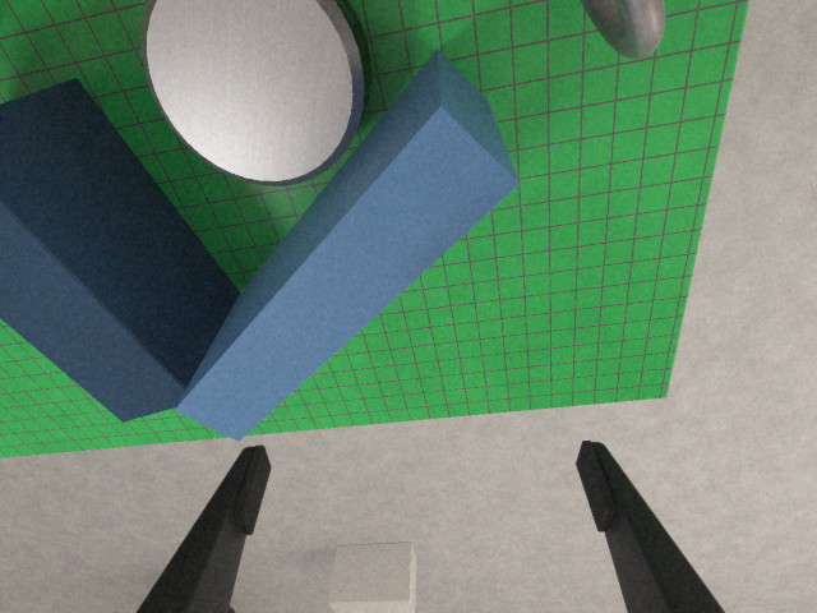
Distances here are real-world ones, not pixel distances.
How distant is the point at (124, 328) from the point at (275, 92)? 11.6 cm
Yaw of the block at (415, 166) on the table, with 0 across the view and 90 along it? 49 deg
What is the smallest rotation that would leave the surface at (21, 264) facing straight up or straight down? 0 deg
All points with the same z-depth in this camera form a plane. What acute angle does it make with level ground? 37 deg
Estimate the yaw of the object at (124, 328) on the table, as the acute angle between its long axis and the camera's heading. 25 deg
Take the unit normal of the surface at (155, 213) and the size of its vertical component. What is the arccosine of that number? 90 deg
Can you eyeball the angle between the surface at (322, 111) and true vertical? 90 deg
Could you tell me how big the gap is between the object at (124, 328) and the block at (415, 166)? 0.5 cm
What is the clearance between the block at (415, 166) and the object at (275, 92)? 0.6 cm
